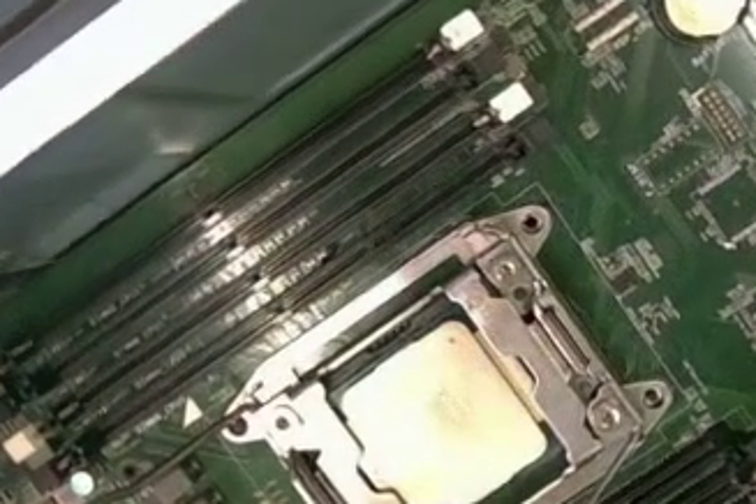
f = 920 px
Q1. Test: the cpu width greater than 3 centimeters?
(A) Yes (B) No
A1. (A) Yes

